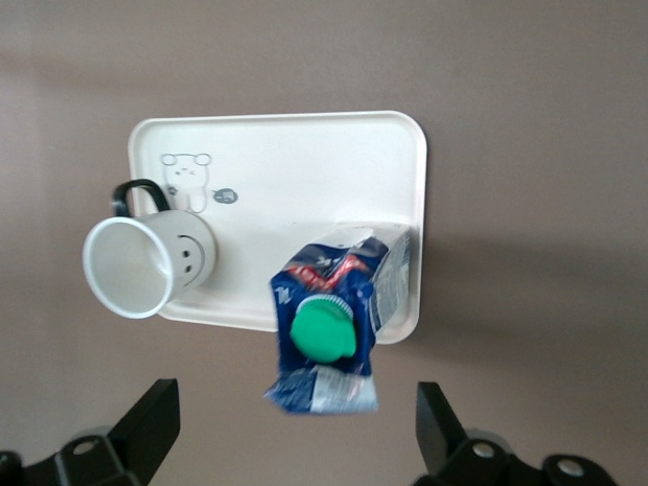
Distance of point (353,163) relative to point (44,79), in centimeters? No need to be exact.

About 37 cm.

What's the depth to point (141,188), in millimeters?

Its depth is about 438 mm.

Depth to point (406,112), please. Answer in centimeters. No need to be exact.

About 36 cm.

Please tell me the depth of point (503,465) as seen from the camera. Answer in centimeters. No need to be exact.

Roughly 10 cm from the viewpoint.

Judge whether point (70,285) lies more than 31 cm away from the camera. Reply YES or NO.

YES

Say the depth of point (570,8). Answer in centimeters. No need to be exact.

The camera is 31 cm from point (570,8).

